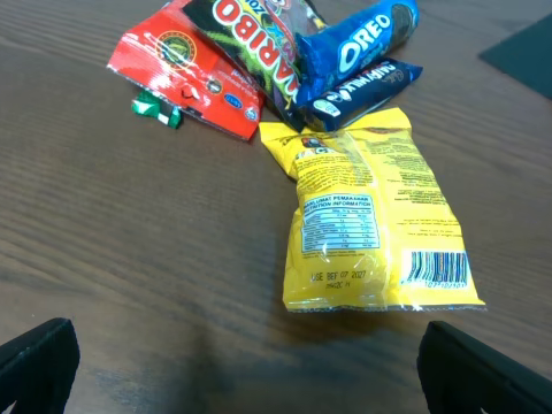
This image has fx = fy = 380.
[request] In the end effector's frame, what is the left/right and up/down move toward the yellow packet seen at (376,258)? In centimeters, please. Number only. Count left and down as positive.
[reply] (-6.8, 3.6)
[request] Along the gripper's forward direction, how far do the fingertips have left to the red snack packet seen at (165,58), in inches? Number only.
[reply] 8.4
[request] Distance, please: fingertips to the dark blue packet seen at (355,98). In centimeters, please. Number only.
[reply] 23.6
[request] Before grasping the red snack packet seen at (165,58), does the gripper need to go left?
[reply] Yes
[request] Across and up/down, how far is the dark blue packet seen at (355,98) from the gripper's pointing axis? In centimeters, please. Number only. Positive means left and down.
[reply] (-8.4, -2.2)
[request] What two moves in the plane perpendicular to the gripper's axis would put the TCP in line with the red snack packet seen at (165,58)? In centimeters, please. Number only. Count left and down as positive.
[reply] (5.7, -5.1)
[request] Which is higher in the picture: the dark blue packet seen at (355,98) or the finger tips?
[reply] The dark blue packet seen at (355,98)
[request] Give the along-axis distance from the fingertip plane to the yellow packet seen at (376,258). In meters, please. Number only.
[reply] 0.091
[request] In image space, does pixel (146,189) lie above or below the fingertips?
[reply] Above
